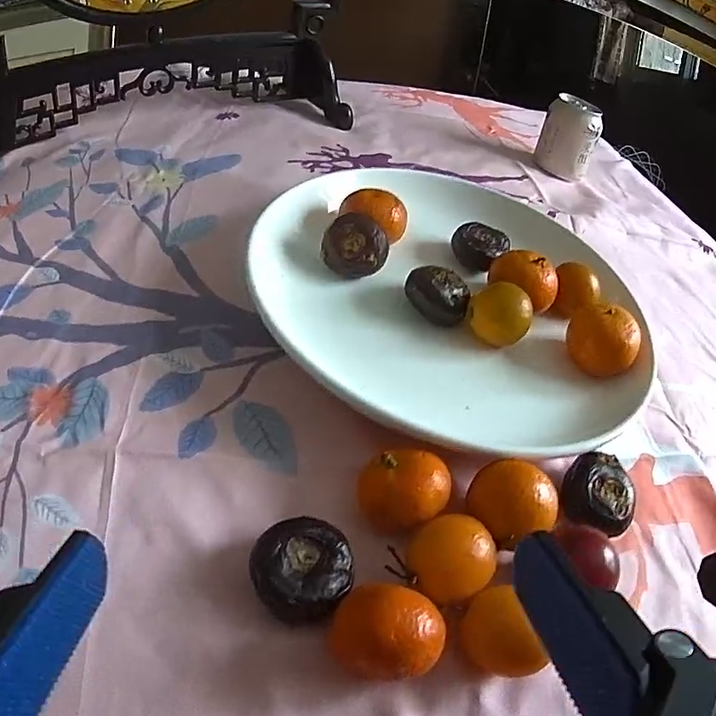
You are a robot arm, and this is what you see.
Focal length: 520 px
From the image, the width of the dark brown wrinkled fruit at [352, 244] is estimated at 4 centimetres.
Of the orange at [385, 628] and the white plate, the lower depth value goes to the orange.
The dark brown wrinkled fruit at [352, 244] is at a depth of 30 centimetres.
